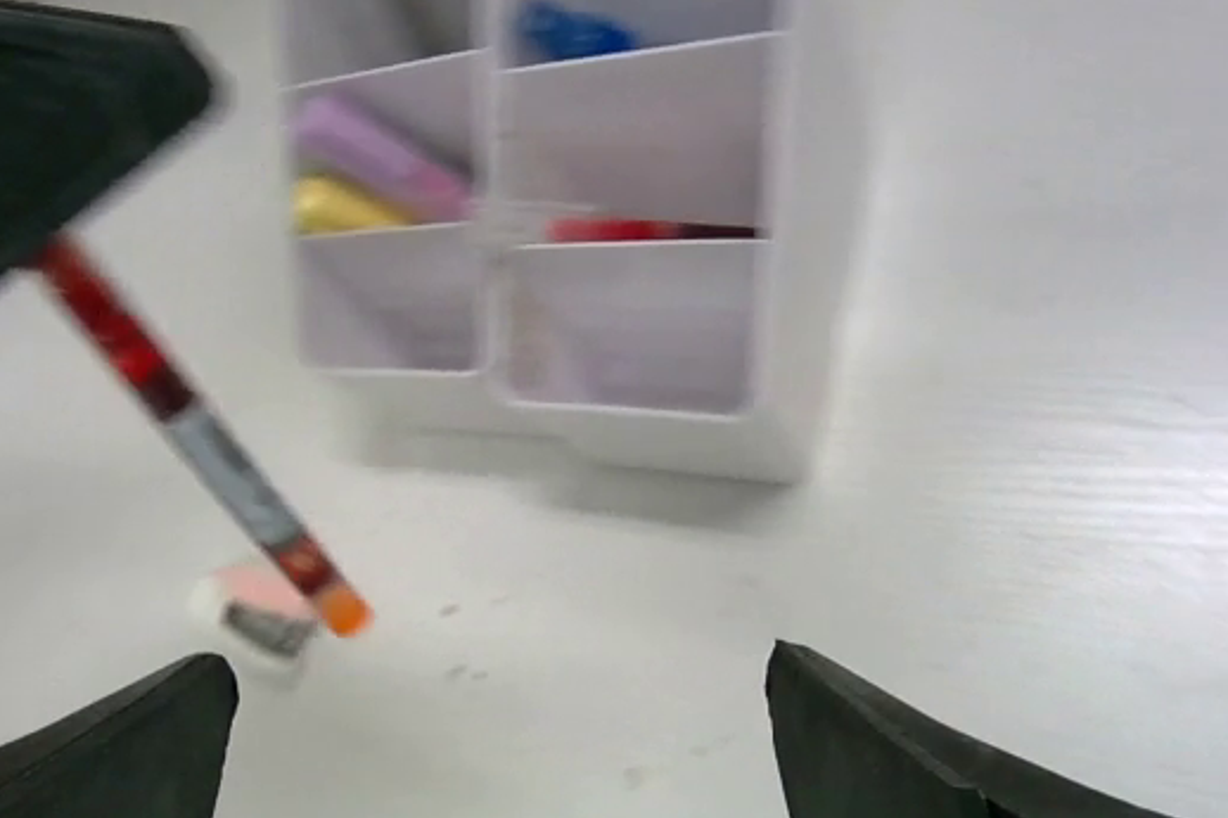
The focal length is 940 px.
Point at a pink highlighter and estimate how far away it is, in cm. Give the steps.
Pixel: (340, 133)
Edge pixels: (370, 188), (398, 136)
Span in the image = √((398 - 370)² + (188 - 136)²) = 59 px
Actual span ≈ 2.1 cm
Distance from the camera = focal length × actual span / span in the image = 940 × 2.1 / 59 = 33.5 cm
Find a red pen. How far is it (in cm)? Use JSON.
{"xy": [207, 446], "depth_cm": 16.9}
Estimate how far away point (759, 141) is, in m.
0.30
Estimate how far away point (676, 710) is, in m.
0.34
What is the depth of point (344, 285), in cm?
38.8
